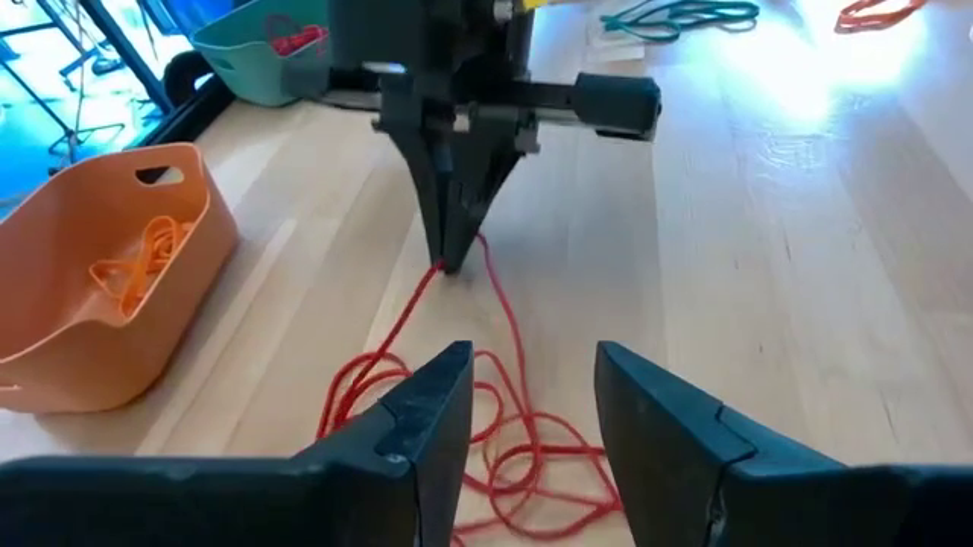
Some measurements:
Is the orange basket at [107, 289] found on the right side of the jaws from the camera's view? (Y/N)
N

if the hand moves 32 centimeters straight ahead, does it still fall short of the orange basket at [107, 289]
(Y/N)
N

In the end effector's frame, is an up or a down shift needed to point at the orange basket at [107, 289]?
down

